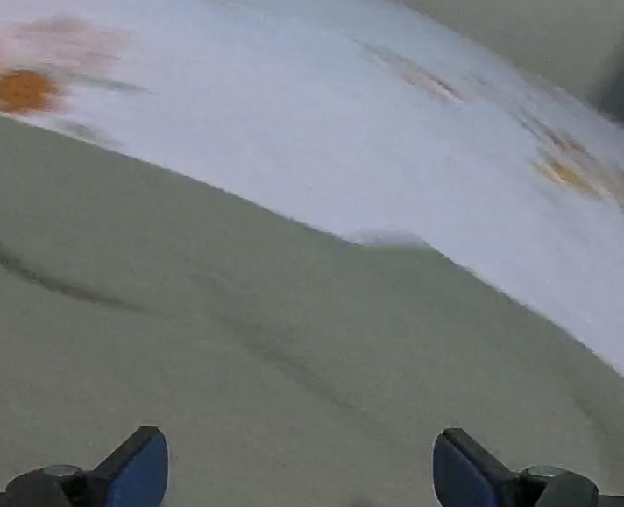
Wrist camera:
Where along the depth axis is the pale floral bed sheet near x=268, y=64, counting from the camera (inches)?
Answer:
22.1 inches, roughly.
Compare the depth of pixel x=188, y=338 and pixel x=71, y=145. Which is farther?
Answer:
It would be pixel x=71, y=145.
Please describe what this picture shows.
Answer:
The picture shows a grey-green fabric surface next to a pale fabric with blurred floral-looking patches, with two dark gripper fingers visible at the bottom.
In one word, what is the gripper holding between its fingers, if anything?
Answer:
Nothing
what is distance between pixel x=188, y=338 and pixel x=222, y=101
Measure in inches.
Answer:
My estimate is 10.1 inches.
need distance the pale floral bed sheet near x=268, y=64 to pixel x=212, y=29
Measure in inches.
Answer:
Best guess: 2.8 inches.
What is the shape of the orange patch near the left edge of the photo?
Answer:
The orange patch is an irregular, roughly rounded blotch.
